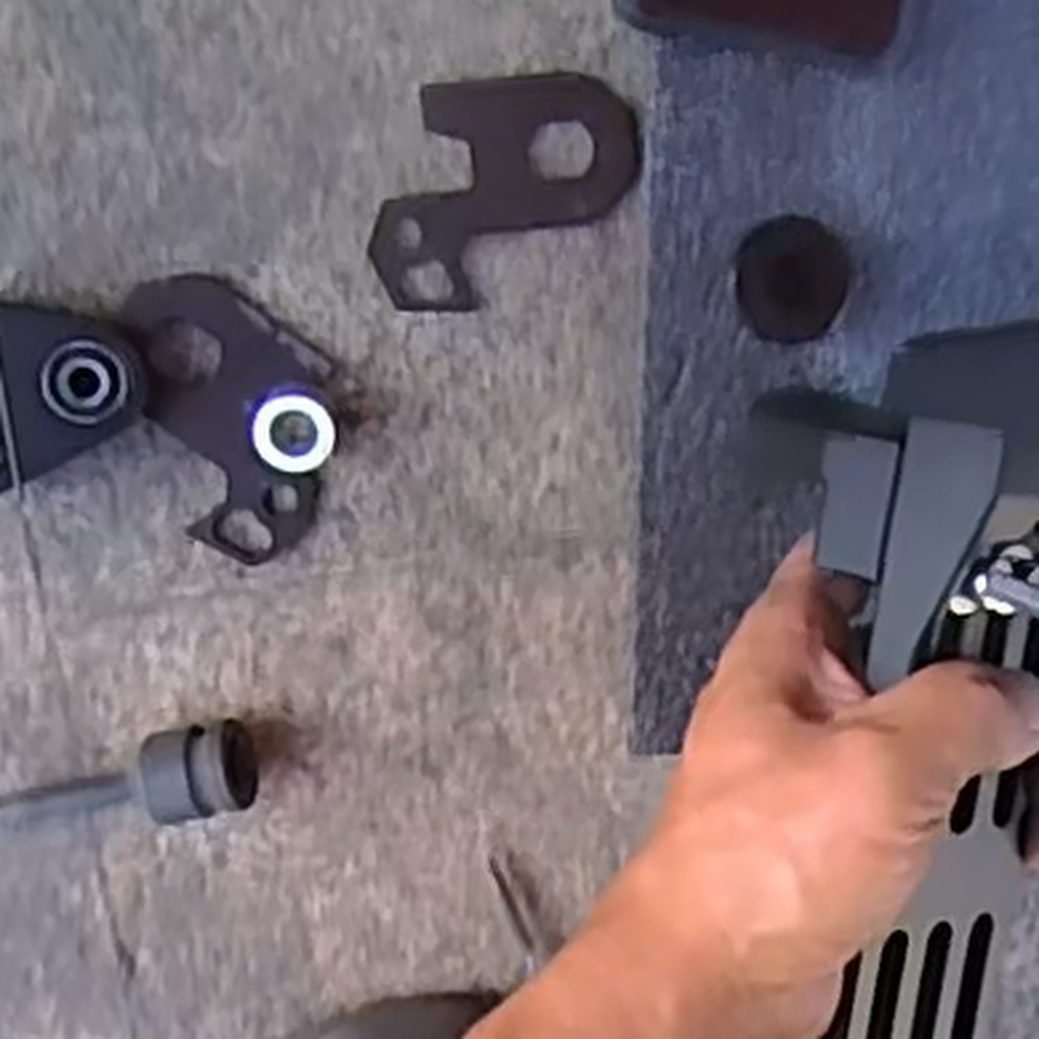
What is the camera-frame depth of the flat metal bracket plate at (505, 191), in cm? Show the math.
Edges: (385, 201), (618, 201)
True size across the line of sight ≈ 6.1 cm
Size in pixels = 618 − 385 = 233 px
Focal length ≈ 1590 px
Distance from the camera = focal length × true size / size in pixels = 1590 × 6.1 / 233 = 41.6 cm
